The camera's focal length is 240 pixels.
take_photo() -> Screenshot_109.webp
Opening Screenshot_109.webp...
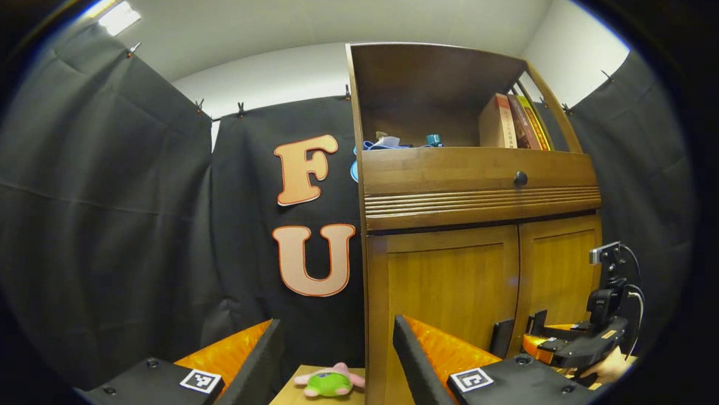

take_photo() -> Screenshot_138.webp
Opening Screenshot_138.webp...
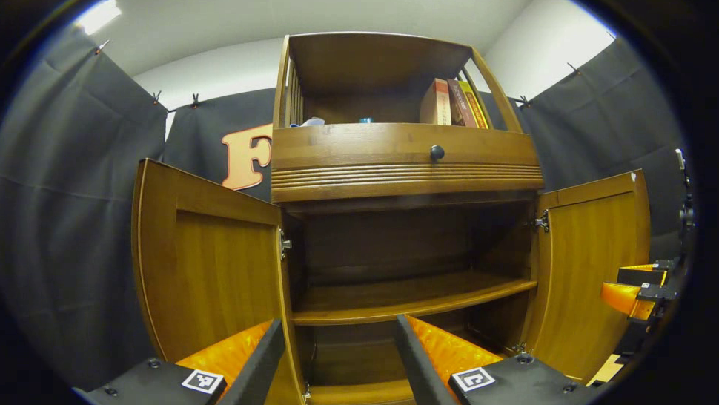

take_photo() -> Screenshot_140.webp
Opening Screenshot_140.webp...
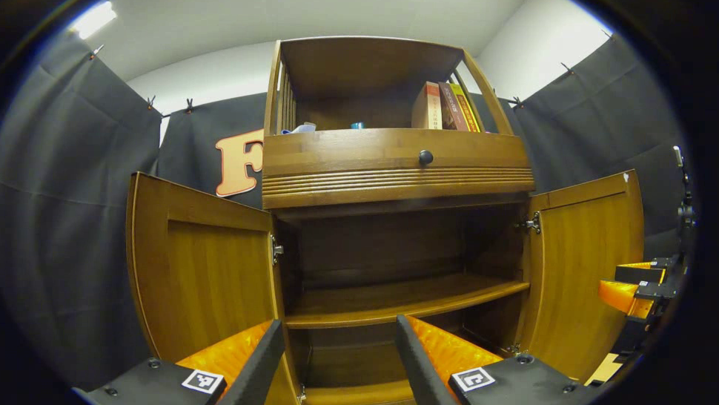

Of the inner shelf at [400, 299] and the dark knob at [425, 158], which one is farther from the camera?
The inner shelf.
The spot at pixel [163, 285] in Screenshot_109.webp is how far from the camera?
53.3 cm.
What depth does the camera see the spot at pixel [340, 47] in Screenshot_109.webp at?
147.1 cm.
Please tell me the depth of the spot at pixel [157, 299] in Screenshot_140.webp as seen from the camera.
11.4 cm.
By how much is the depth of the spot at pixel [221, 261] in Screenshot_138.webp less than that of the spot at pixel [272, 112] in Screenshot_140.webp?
26.1 cm.
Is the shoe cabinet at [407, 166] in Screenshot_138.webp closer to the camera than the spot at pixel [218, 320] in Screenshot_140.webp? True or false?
False.
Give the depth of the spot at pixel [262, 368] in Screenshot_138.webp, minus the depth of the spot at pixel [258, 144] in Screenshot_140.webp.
-86.7 cm.
